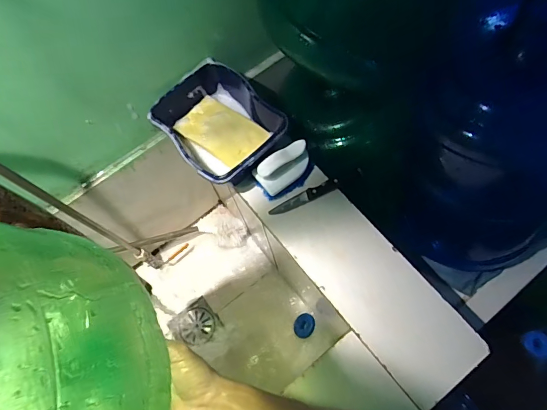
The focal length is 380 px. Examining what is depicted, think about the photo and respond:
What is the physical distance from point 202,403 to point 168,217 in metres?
0.65

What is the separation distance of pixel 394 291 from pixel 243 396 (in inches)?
11.52

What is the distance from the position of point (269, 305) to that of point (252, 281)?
74mm

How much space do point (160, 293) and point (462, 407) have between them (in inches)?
30.68

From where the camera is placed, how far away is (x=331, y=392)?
54.0 cm

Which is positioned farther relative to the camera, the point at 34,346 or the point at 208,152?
the point at 208,152

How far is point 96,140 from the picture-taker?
2.095ft

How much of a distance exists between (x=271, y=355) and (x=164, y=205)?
1.471ft

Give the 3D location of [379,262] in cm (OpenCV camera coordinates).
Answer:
(16.6, 9.1, 60.0)

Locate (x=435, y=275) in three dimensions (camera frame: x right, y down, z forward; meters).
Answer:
(0.317, 0.139, 0.746)

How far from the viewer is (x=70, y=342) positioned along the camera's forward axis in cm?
20.0

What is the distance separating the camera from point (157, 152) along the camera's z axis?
2.437 feet

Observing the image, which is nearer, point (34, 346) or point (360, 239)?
point (34, 346)

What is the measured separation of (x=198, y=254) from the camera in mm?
1017

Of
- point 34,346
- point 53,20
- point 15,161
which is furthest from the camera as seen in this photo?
point 15,161

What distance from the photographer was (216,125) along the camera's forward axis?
669mm

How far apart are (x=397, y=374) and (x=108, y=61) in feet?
2.05

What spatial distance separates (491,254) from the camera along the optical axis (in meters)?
0.70

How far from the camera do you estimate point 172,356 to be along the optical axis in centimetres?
40.8

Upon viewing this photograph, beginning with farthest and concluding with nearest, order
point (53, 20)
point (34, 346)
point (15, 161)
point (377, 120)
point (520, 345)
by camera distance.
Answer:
point (520, 345) → point (377, 120) → point (15, 161) → point (53, 20) → point (34, 346)

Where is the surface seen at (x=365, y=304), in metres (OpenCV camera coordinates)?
(0.141, 0.152, 0.581)

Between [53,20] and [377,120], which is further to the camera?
[377,120]

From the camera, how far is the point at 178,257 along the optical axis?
1015mm
